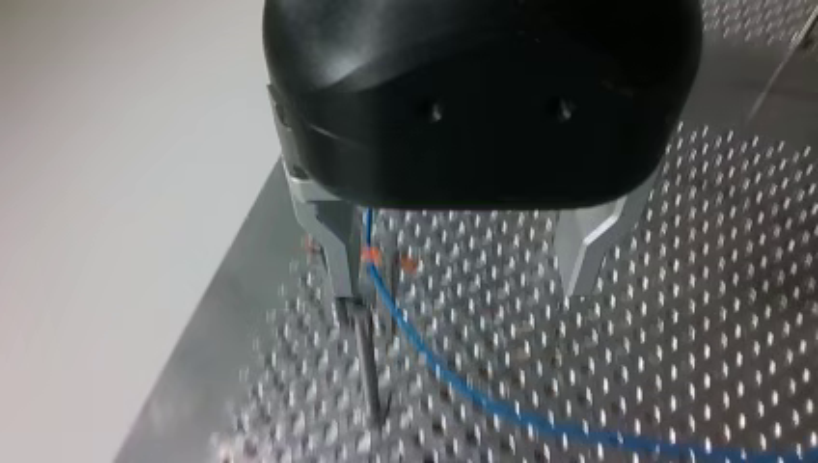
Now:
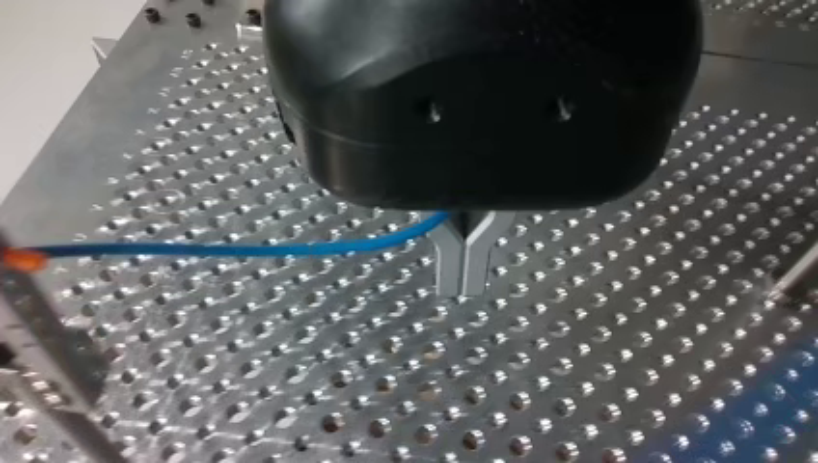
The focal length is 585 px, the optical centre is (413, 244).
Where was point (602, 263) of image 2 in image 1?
[696, 277]
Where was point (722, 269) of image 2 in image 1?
[797, 292]
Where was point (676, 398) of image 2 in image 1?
[740, 385]
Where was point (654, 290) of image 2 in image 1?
[737, 303]
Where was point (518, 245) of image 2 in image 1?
[629, 257]
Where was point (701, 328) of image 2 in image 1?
[770, 337]
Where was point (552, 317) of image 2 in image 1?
[651, 314]
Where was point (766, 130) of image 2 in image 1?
out of view
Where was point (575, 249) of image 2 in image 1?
[676, 264]
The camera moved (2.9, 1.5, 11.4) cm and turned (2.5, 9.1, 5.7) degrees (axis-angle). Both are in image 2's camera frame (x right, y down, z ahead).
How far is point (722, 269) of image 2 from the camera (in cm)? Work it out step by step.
In image 1: (797, 292)
Lens distortion: small
With the camera's turn undone = (797, 292) rotated by (-2.5, -9.1, -5.7) degrees = (680, 282)
Shift in x = 680 − 722 = -42 px
Pixels from centre = 680 − 413 = 267 px
Depth = (focal length × move right − pixels from centre × move ahead) ÷ shift = (585 × 2.9 − 267 × 11.4) ÷ (-42) = (1696.5 − 3043.8) ÷ (-42) = -1347.3 ÷ (-42) = 32.1 cm
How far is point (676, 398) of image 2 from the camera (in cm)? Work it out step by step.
In image 1: (740, 385)
Lens distortion: small
With the camera's turn undone = (740, 385) rotated by (-2.5, -9.1, -5.7) degrees = (642, 374)
Shift in x = 642 − 676 = -34 px
Pixels from centre = 642 − 413 = 229 px
Depth = (focal length × move right − pixels from centre × move ahead) ÷ shift = (585 × 2.9 − 229 × 11.4) ÷ (-34) = (1696.5 − 2610.6) ÷ (-34) = -914.1 ÷ (-34) = 26.9 cm
